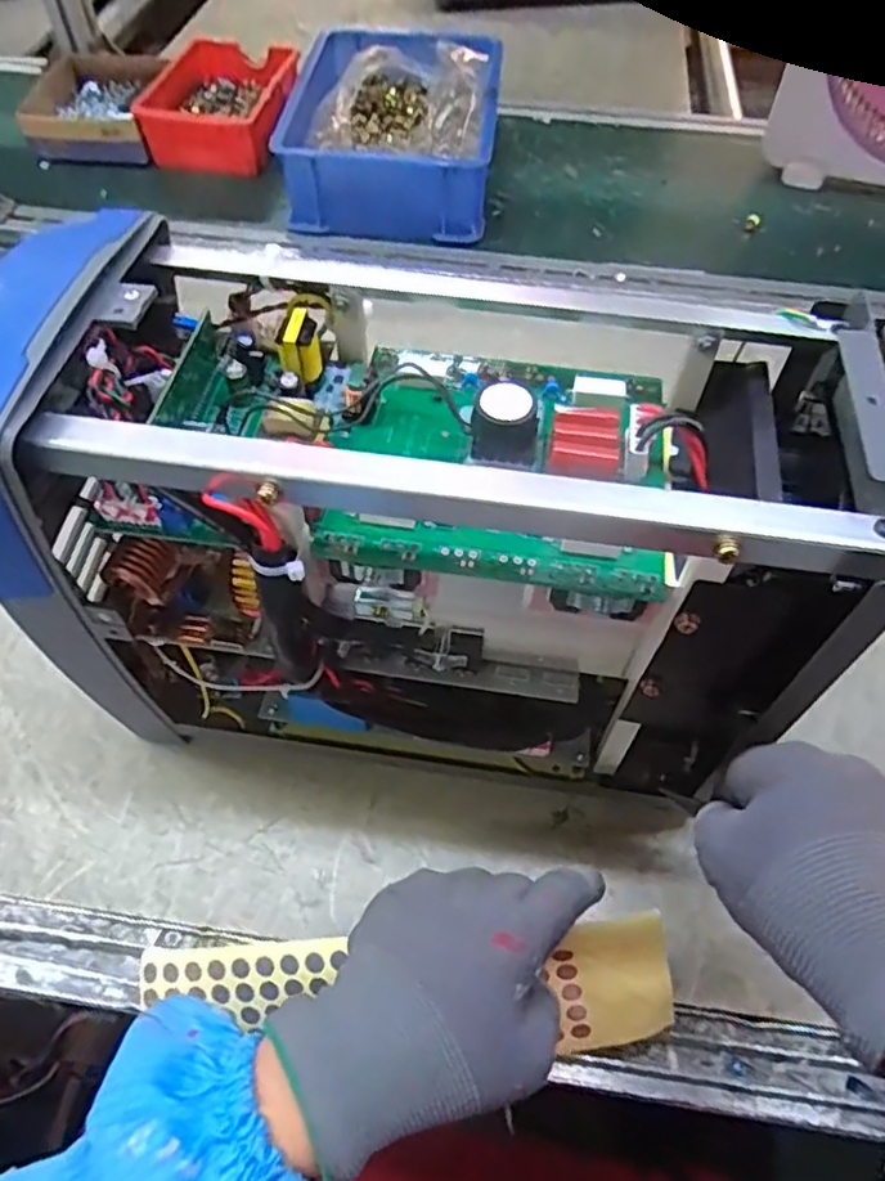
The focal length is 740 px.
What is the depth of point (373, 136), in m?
0.741
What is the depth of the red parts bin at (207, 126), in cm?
85.5
